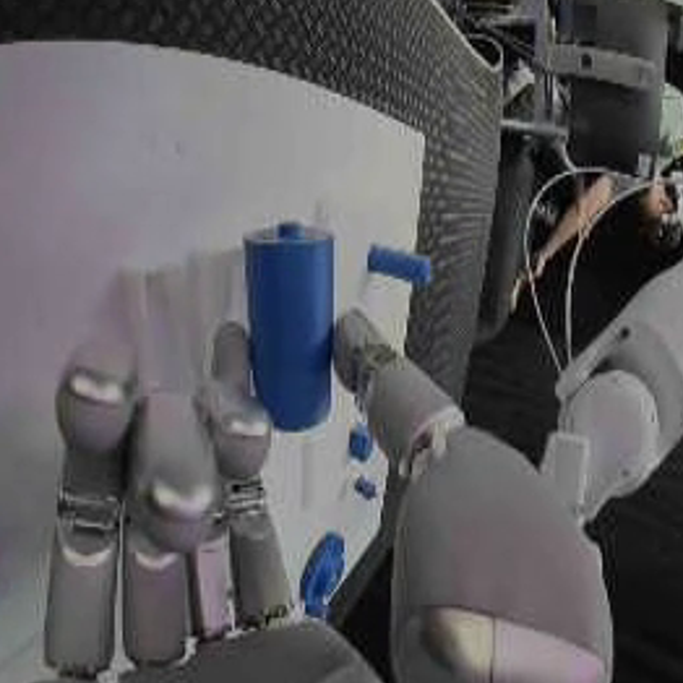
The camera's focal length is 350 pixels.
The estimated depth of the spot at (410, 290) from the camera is 13.5 inches.
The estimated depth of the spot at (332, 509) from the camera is 11.6 inches.
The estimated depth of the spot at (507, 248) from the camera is 53.7 inches.
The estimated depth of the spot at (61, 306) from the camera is 3.6 inches.
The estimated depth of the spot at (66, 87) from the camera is 3.1 inches.
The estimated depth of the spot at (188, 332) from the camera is 5.4 inches.
